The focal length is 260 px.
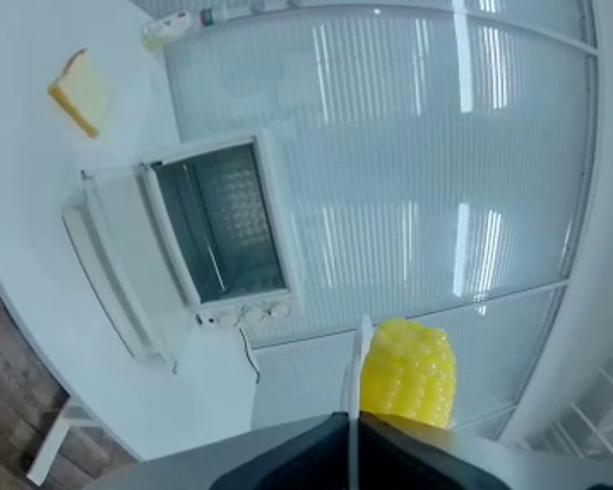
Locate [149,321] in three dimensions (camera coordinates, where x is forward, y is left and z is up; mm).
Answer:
(374, 250, -112)

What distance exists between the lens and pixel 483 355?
1.08 m

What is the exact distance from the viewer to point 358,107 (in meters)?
0.71

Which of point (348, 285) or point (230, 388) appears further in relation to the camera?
point (348, 285)

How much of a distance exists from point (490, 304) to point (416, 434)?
47.82 inches

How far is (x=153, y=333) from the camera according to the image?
0.38 meters

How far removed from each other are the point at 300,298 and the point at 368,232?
0.37m

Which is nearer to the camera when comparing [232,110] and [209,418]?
[209,418]

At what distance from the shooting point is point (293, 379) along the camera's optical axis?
1049mm

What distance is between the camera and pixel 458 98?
69.9 centimetres

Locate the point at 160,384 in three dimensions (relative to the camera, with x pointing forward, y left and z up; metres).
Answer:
(0.415, 0.282, -0.248)

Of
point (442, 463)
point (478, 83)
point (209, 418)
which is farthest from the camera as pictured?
point (478, 83)

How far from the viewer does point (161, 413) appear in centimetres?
38.5

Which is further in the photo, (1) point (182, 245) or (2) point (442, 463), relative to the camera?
(1) point (182, 245)

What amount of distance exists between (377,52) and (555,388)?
248.7cm

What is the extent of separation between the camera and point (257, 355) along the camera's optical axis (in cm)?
99.0

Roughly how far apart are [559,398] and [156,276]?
2.89 meters

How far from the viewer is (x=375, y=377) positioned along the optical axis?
10.5cm

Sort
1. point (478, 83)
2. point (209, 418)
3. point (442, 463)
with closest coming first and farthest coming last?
1. point (442, 463)
2. point (209, 418)
3. point (478, 83)

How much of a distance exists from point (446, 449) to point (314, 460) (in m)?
0.04

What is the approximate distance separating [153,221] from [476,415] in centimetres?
206.1

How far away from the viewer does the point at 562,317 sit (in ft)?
3.34

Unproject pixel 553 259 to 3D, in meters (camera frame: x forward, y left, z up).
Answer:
(0.903, -1.155, -0.025)
